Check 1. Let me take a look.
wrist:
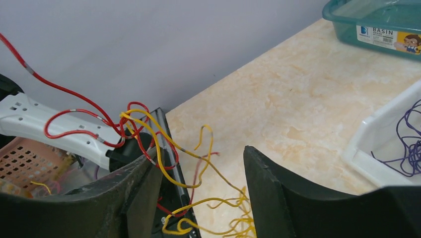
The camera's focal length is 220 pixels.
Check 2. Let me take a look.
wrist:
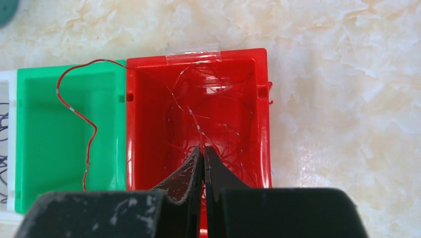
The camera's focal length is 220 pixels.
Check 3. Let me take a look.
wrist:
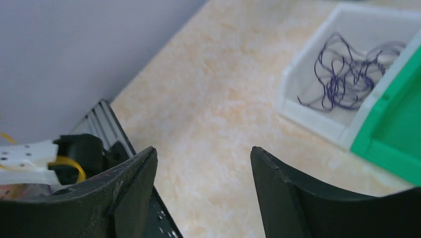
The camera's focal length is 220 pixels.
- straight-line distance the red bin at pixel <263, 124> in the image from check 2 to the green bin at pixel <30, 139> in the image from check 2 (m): 0.227
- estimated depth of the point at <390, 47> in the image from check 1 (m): 0.428
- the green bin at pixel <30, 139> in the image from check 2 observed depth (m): 0.212
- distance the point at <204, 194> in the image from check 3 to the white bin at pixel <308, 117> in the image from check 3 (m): 0.209
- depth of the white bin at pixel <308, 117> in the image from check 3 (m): 0.304
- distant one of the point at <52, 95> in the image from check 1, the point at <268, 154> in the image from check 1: point at <52, 95> in the image from check 1
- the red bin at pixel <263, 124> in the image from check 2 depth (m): 0.163
